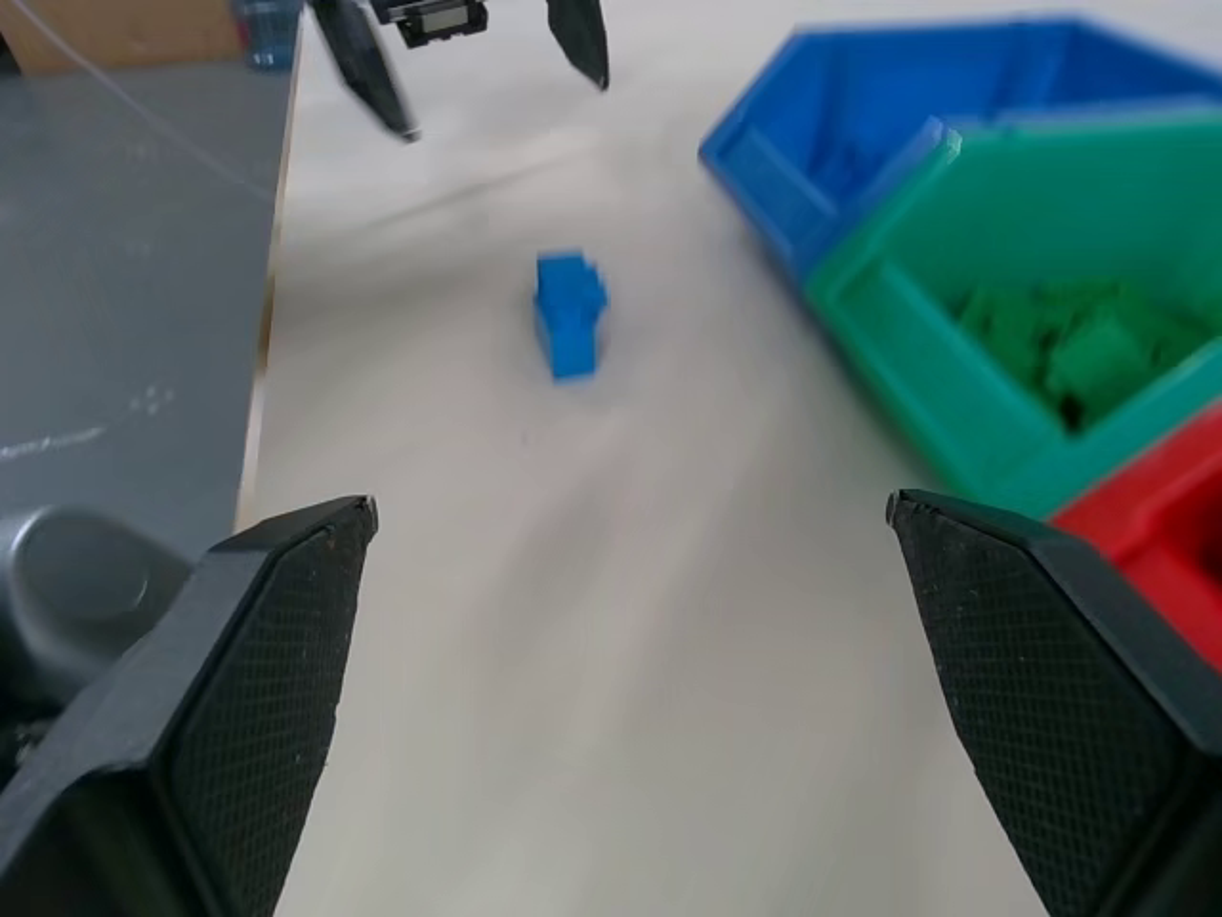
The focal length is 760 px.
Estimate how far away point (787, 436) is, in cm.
24.4
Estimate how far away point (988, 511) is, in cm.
8.9
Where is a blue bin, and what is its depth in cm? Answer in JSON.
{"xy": [846, 109], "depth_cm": 33.0}
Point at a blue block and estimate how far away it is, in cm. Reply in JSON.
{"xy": [569, 300], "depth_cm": 27.3}
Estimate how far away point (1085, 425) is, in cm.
21.5
